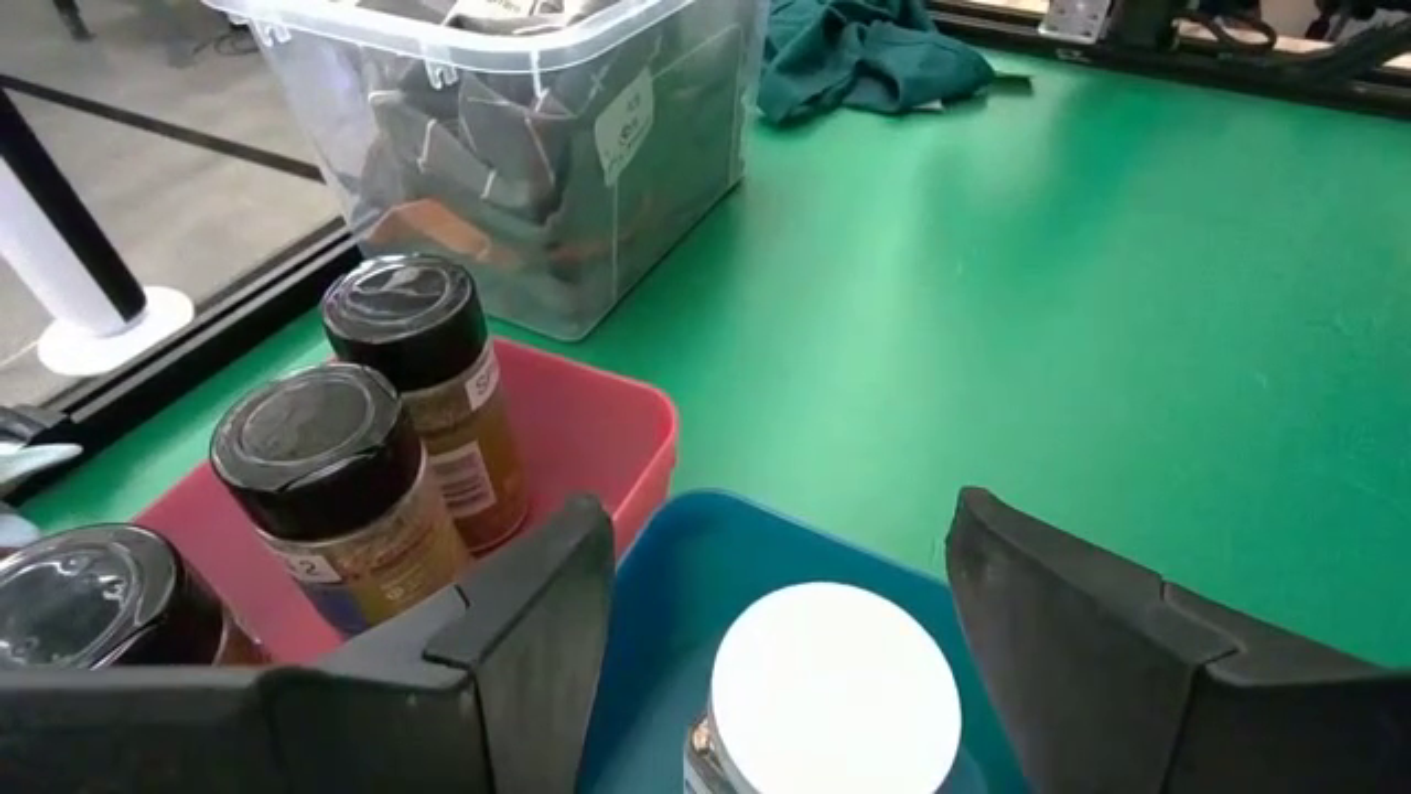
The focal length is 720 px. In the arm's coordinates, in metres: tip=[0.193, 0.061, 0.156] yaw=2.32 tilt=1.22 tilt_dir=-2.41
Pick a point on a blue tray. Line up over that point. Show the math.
Blue tray: at (717, 552)
Going straight down, the gripper lands at: (759, 648)
Error right in the image: about -0.005 m
Error up in the image: about 0.067 m
Image right, in the arm's axes = (cos(yaw), sin(yaw)) = (cos(2.32), sin(2.32)) = (-0.681, 0.732)
Image up, in the arm's axes = (-sin(yaw), cos(yaw)) = (-0.732, -0.681)
Move = error right * image right + error up * image up = -0.005 * (-0.681, 0.732) + 0.067 * (-0.732, -0.681) = (-0.046, -0.049) m
Target = tip + move = (0.193, 0.061) + (-0.046, -0.049) = (0.147, 0.012) m
Distance to move = sqrt((-0.046)^2 + (-0.049)^2) = 0.067 m
Lined up already (within 0.02 m)? 0.067 >= 0.02, so no
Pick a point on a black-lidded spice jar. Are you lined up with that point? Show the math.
Black-lidded spice jar: at (404, 318)
Going straight down, the gripper lands at: (759, 648)
Error right in the image: about -0.098 m
Error up in the image: about 0.102 m
Image right, in the arm's axes = (cos(yaw), sin(yaw)) = (cos(2.32), sin(2.32)) = (-0.681, 0.732)
Image up, in the arm's axes = (-sin(yaw), cos(yaw)) = (-0.732, -0.681)
Move = error right * image right + error up * image up = -0.098 * (-0.681, 0.732) + 0.102 * (-0.732, -0.681) = (-0.008, -0.141) m
Target = tip + move = (0.193, 0.061) + (-0.008, -0.141) = (0.185, -0.080) m
Distance to move = sqrt((-0.008)^2 + (-0.141)^2) = 0.141 m
Lined up (within 0.02 m)? 0.141 >= 0.02, so no
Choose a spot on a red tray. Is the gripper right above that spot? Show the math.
Red tray: at (589, 417)
Going straight down, the gripper lands at: (759, 648)
Error right in the image: about -0.050 m
Error up in the image: about 0.121 m
Image right, in the arm's axes = (cos(yaw), sin(yaw)) = (cos(2.32), sin(2.32)) = (-0.681, 0.732)
Image up, in the arm's axes = (-sin(yaw), cos(yaw)) = (-0.732, -0.681)
Move = error right * image right + error up * image up = -0.050 * (-0.681, 0.732) + 0.121 * (-0.732, -0.681) = (-0.055, -0.119) m
Target = tip + move = (0.193, 0.061) + (-0.055, -0.119) = (0.138, -0.058) m
Distance to move = sqrt((-0.055)^2 + (-0.119)^2) = 0.131 m
Lined up (within 0.02 m)? 0.131 >= 0.02, so no
